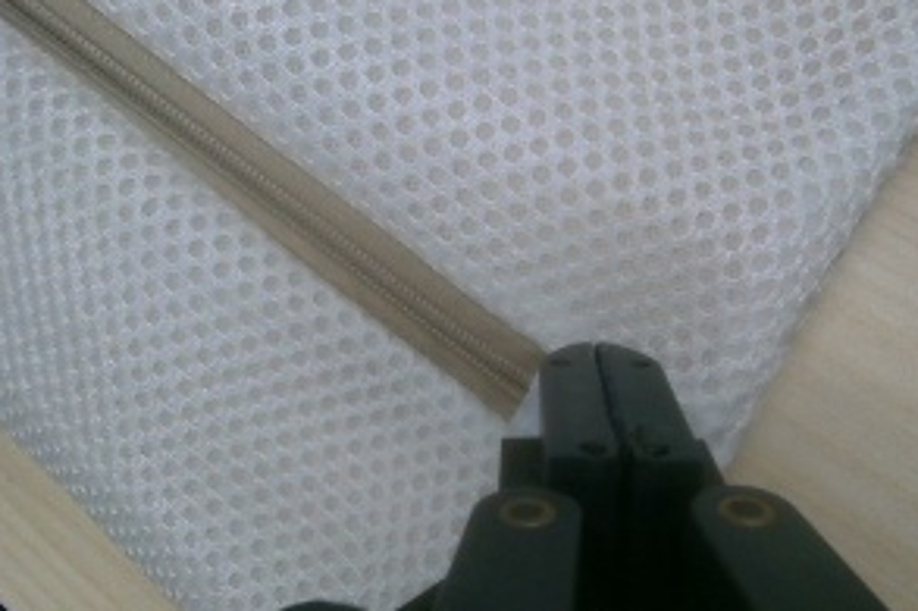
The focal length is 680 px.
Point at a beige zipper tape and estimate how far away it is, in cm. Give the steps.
Location: (327, 233)
Opposite edges: (233, 201), (273, 149)
Span in pixels = √((273 − 233)² + (201 − 149)²) = 66 px
Actual span ≈ 1.2 cm
Distance = focal length × actual span / span in pixels = 680 × 1.2 / 66 = 12.4 cm
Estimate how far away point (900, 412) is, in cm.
10.5
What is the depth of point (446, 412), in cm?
11.4
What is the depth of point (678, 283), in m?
0.108
